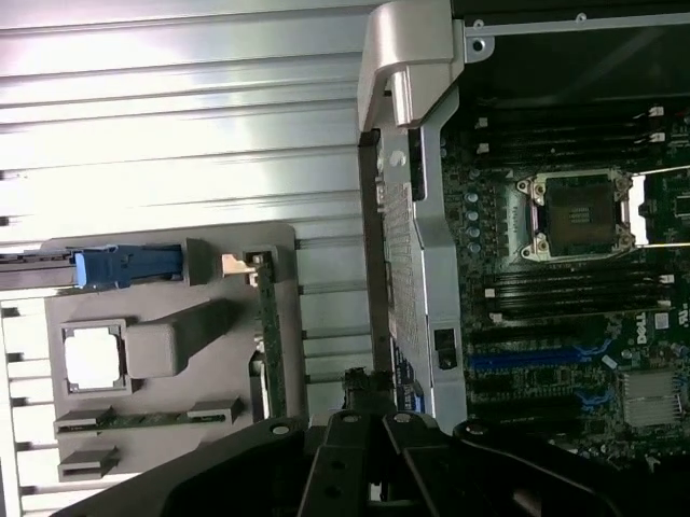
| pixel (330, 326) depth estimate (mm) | 373 |
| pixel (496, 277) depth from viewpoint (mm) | 352 |
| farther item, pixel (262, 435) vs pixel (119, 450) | pixel (119, 450) |
